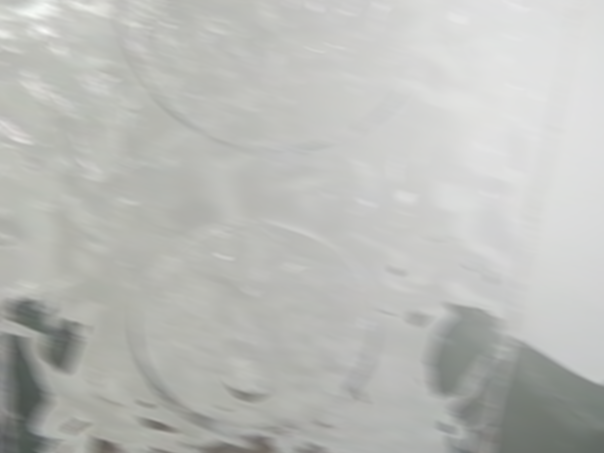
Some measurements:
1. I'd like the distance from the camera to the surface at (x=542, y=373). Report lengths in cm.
11.0 cm
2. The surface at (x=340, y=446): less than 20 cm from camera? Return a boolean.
True
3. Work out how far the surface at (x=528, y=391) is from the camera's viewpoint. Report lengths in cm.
10.4 cm
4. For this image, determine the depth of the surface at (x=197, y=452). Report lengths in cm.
11.3 cm
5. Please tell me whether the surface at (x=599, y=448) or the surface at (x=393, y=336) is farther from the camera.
The surface at (x=393, y=336)
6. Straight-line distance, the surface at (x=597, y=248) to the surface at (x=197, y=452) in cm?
18.3 cm
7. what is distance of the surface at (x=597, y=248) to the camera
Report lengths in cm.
25.6 cm
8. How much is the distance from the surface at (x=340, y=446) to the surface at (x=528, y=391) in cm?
2.9 cm
